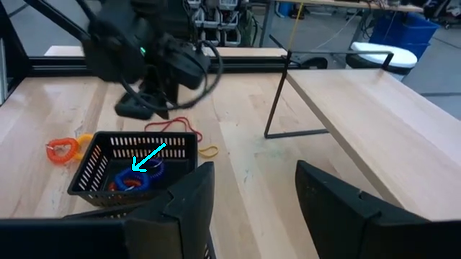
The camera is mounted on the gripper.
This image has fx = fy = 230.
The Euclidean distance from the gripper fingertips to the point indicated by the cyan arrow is 292 millimeters.
